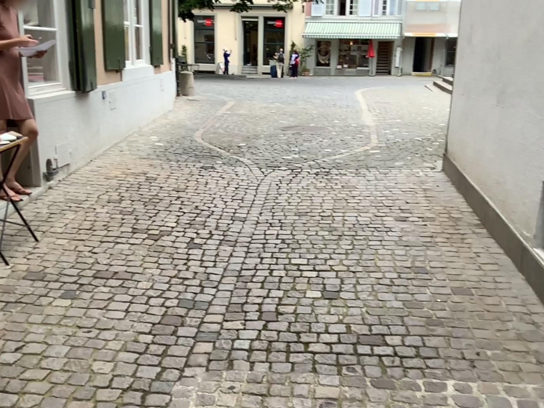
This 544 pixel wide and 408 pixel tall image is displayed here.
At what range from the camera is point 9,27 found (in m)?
4.47

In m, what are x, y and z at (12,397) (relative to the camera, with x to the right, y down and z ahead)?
(-1.00, 0.74, 2.38)

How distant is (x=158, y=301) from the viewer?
10.7 feet

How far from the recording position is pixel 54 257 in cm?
379

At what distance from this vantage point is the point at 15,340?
9.17 ft

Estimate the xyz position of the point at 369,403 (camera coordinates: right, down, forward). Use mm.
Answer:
(375, 763, 2392)

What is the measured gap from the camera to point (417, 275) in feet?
12.0

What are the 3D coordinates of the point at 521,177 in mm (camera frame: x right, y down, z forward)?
(1493, -160, 3821)

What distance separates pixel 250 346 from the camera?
2.83 metres

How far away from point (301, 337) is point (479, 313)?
94 cm

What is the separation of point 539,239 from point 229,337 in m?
1.75

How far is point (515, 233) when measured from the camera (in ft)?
12.4

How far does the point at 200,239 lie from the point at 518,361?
7.27 ft

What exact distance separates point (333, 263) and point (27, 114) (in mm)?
2608

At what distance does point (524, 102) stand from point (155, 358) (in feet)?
8.84

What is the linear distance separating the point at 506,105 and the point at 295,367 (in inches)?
97.4

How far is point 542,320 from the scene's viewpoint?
310 centimetres

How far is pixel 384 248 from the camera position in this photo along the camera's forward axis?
13.4 feet
